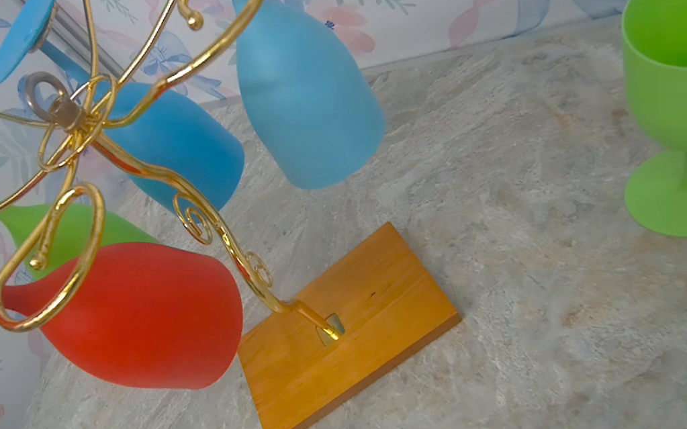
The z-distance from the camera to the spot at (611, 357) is 36 cm.
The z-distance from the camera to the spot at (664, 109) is 30 cm.
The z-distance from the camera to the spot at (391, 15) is 60 cm.
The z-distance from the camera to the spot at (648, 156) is 43 cm.
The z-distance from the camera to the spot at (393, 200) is 52 cm.
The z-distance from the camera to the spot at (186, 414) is 49 cm.
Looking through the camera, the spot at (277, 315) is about 48 cm away.
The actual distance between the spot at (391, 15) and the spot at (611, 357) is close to 43 cm.
